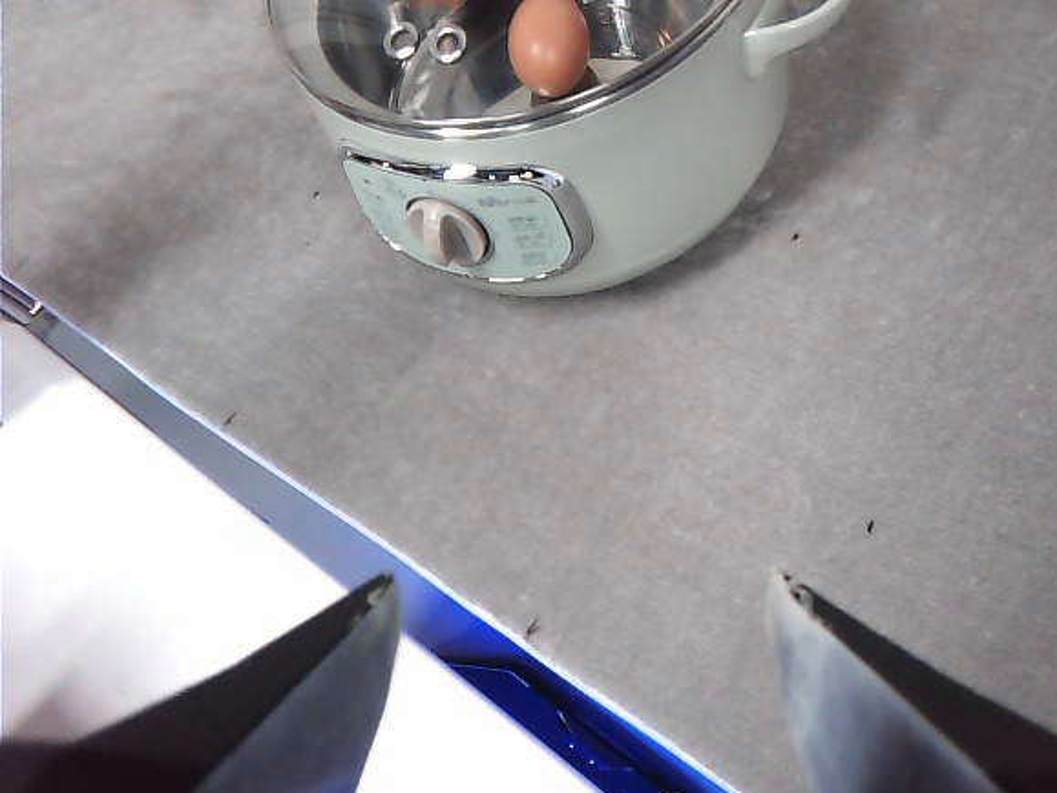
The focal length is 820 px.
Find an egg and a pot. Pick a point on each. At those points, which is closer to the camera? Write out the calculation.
Egg: at (550, 28), depth ≈ 41.3 cm
Pot: at (517, 192), depth ≈ 34.7 cm
Depths: 34.7 < 41.3
Closer to the camera: pot
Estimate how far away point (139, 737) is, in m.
0.08
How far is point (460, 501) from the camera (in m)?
0.41
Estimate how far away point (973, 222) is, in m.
0.42
